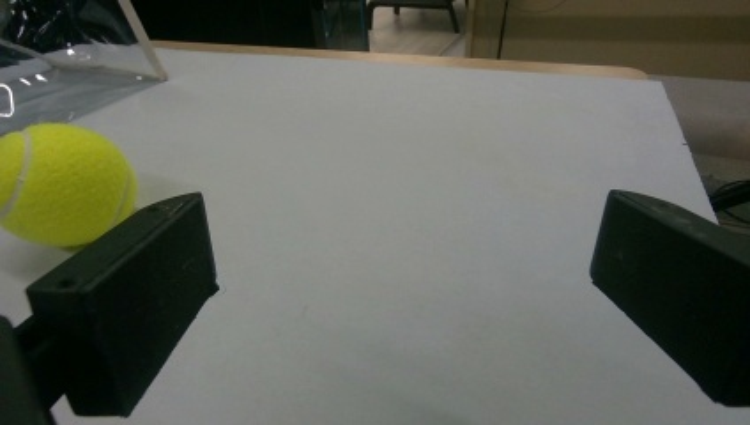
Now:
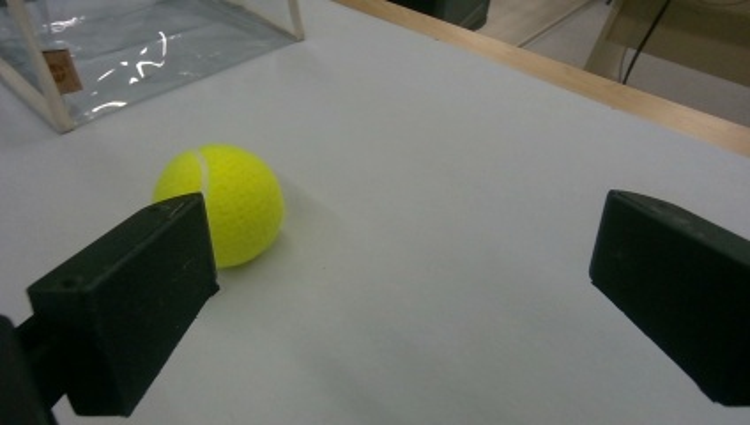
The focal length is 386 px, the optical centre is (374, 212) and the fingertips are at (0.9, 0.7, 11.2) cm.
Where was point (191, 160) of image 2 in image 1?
[13, 141]
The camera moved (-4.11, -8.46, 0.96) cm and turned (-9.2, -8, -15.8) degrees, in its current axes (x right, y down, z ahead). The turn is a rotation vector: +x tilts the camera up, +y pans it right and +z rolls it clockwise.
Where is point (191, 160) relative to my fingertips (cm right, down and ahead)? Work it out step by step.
In image 1: (13, 141)
Lens distortion: small
Without the rotation = (13, 141) rotated by (9.2, 8, 15.8) degrees = (123, 1)
Parallax in y = 1 − 160 = -159 px
Pixels from centre = 1 − 212 = -211 px
Depth = (focal length × move down − pixels from centre × move ahead) ÷ parallax = (386 × (-8.46) − (-211) × 0.96) ÷ (-159) = (-3265.56 − (-202.56)) ÷ (-159) = -3063 ÷ (-159) = 19.3 cm
Right of the camera = (x − centre x) × depth ÷ focal length = (191 − 374) × 19.3 ÷ 386 = -9.2 cm
Down from the camera = (y − centre y) × depth ÷ focal length = (160 − 212) × 19.3 ÷ 386 = -2.6 cm
Offset = (right, down, depth) − fingertips = (-9.2, -2.6, 19.3) − (0.9, 0.7, 11.2) = (-10.1, -3.3, 8.1) cm
Between the fingers? no
